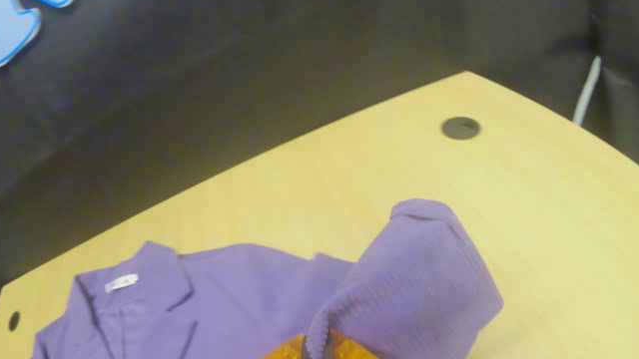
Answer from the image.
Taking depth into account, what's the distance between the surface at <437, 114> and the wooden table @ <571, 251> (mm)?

294

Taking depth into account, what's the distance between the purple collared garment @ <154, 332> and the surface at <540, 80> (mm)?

724

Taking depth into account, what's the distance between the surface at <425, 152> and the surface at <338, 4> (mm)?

247

